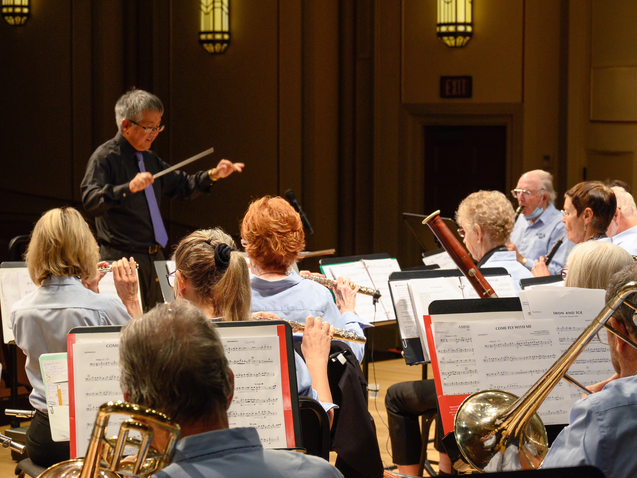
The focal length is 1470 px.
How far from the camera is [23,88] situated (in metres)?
15.2

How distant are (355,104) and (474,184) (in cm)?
133

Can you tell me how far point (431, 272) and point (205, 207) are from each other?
826cm

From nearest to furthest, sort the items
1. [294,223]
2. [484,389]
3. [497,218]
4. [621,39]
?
[484,389]
[294,223]
[497,218]
[621,39]

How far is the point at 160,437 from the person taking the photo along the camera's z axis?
8.64ft

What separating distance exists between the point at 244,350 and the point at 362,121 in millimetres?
9494

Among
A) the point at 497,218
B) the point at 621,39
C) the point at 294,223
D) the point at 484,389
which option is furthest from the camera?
the point at 621,39

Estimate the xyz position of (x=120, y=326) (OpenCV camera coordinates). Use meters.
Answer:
(-0.53, 0.23, 3.91)

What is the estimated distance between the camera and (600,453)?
2907mm

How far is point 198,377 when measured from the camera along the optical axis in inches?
100

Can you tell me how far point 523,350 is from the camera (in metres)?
4.48

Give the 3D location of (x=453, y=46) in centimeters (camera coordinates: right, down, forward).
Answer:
(119, -169, 1292)

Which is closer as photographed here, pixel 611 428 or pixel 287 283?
pixel 611 428

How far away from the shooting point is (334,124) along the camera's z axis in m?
13.4

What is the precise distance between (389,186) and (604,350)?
871 cm

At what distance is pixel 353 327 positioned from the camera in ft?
17.6

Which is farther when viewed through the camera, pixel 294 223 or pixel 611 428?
pixel 294 223

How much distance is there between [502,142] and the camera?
13.2 m

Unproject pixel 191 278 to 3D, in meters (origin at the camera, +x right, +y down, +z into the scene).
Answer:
(-0.38, 0.12, 4.37)

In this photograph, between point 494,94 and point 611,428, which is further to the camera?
point 494,94

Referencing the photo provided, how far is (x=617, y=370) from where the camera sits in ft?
11.9

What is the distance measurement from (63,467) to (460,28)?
10.3 metres

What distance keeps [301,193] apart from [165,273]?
21.4 feet
